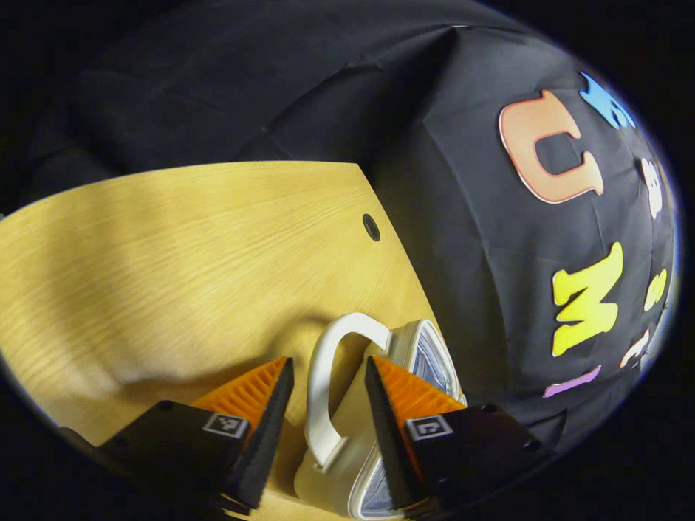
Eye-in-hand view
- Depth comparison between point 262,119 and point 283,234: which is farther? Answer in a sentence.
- Point 262,119 is further away.
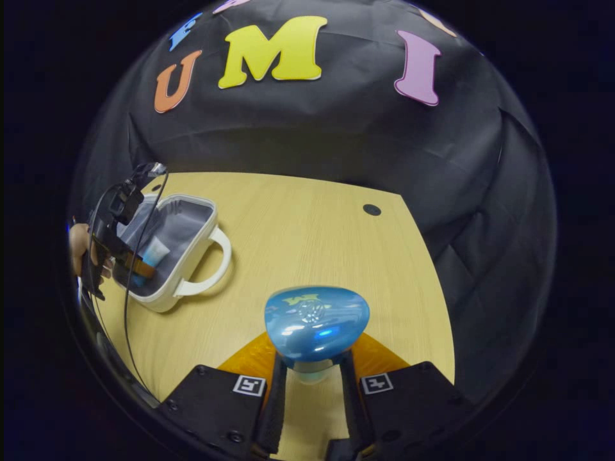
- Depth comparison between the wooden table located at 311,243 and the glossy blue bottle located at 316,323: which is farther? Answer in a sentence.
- The wooden table is further away.
